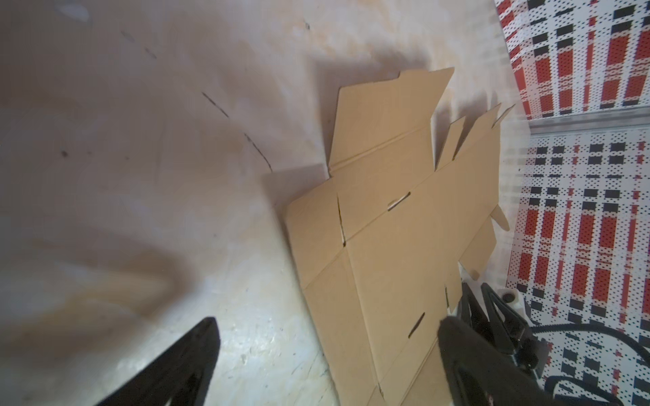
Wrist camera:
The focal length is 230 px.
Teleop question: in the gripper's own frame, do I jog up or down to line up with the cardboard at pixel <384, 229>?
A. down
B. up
A. down
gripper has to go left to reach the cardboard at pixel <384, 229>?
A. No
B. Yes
A. No
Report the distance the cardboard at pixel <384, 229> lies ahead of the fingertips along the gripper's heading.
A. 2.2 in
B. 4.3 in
B. 4.3 in
